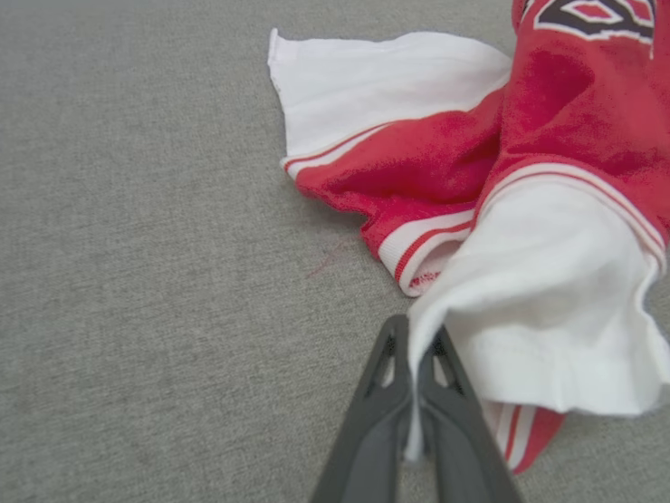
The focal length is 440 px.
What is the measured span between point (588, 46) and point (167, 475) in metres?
0.19

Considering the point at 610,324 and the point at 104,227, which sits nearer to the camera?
the point at 610,324

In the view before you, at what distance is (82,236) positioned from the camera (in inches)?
7.40

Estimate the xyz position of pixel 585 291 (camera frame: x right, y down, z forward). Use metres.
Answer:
(0.066, 0.010, 0.108)

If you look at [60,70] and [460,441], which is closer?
[460,441]

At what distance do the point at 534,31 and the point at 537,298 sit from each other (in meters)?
0.10

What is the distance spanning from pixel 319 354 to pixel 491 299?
7.1cm

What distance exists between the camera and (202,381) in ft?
0.49

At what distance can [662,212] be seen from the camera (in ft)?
0.51

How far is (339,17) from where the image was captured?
308mm

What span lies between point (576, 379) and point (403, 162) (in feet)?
0.33

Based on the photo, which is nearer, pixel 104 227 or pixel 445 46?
pixel 104 227

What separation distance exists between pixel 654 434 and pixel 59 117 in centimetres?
28.9

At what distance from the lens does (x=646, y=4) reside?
15.3 centimetres

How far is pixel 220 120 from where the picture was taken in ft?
0.76

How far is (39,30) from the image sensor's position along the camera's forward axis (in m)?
0.31

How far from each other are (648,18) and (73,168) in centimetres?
23.9

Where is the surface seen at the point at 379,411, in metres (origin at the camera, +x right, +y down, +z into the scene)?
(0.007, 0.027, 0.072)

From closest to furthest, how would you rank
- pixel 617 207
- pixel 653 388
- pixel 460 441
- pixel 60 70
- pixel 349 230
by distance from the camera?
1. pixel 460 441
2. pixel 653 388
3. pixel 617 207
4. pixel 349 230
5. pixel 60 70

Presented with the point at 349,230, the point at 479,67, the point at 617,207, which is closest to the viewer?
the point at 617,207

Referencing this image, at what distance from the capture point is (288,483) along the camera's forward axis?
13.0cm

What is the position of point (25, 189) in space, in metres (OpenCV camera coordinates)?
(-0.124, -0.024, 0.206)

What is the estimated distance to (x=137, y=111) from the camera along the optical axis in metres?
0.24
